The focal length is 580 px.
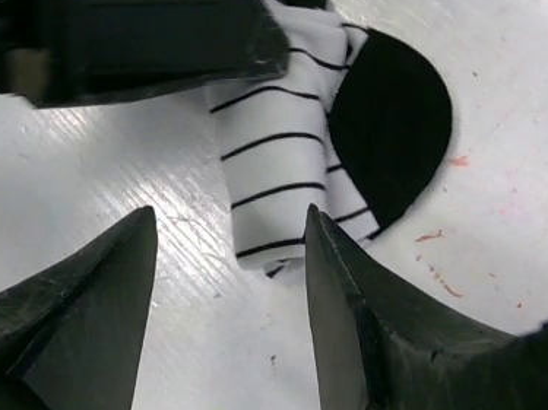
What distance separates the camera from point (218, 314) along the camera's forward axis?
0.212 metres

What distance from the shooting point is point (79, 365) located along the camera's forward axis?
0.286 feet

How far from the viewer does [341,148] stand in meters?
0.195

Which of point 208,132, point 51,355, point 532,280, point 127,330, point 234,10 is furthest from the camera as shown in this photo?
point 208,132

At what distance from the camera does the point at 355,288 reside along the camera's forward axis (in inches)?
3.72

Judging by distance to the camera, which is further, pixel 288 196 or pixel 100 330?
pixel 288 196

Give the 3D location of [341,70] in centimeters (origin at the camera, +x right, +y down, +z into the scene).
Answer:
(2.3, -4.6, 19.3)

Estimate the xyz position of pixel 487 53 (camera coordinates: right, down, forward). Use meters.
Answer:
(0.073, -0.052, 0.195)

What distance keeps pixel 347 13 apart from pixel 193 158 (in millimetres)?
77

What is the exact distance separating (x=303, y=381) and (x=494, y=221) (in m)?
0.085

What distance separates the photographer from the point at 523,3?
0.632 feet

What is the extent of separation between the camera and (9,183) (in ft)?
0.752

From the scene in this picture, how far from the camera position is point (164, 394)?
216mm

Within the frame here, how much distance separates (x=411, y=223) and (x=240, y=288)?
0.064 meters

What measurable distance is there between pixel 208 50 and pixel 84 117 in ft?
0.295

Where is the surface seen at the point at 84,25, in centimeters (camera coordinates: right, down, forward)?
(-3.9, -3.7, 11.5)

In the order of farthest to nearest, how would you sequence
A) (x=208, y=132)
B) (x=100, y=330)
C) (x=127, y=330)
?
(x=208, y=132), (x=127, y=330), (x=100, y=330)

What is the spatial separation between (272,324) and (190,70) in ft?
0.324

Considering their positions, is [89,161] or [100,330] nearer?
[100,330]

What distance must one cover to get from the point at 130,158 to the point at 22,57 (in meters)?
0.120

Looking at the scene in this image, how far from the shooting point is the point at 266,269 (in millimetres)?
200

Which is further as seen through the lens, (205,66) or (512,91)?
(512,91)

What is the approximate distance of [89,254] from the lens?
0.360 ft
